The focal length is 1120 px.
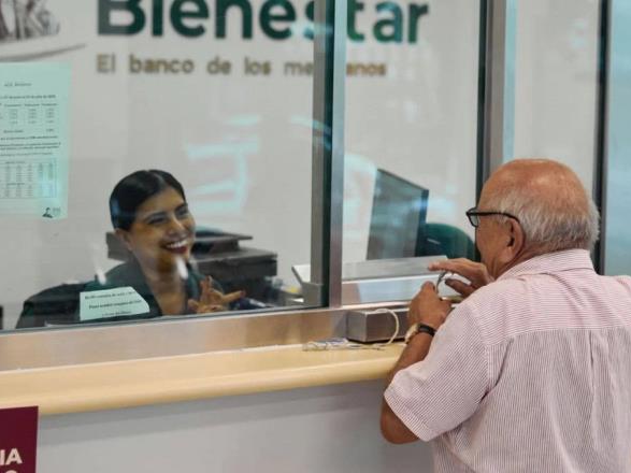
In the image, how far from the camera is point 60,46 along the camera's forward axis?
178 inches

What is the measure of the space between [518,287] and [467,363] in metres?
0.20

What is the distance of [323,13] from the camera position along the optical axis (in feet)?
9.20

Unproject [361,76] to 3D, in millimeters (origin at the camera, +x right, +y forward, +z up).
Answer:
(209, 5043, 721)

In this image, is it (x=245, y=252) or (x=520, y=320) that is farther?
(x=245, y=252)

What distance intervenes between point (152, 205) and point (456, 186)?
122 cm

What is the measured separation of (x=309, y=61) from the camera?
486 centimetres

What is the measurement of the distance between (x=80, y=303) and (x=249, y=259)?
3.27ft

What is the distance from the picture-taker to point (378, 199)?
3521 mm

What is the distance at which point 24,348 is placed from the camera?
2.41 m

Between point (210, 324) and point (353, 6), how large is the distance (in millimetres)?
2226

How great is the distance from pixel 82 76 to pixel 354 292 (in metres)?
2.21

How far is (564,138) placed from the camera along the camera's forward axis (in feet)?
11.2

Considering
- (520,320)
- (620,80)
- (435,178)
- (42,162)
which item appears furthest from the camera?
(435,178)

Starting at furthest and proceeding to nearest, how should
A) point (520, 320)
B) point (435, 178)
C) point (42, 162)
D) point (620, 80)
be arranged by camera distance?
point (435, 178), point (620, 80), point (42, 162), point (520, 320)

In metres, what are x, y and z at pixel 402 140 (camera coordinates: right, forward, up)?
(0.39, 4.97, 0.43)

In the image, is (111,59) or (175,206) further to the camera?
(111,59)

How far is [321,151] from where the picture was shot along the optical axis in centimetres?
285

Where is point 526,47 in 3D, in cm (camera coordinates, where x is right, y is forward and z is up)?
(67, 356, 60)

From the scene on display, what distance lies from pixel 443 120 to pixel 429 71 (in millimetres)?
375

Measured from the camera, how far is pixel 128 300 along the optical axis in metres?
2.77

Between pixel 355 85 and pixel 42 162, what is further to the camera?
pixel 355 85

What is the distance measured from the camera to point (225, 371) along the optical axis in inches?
95.3
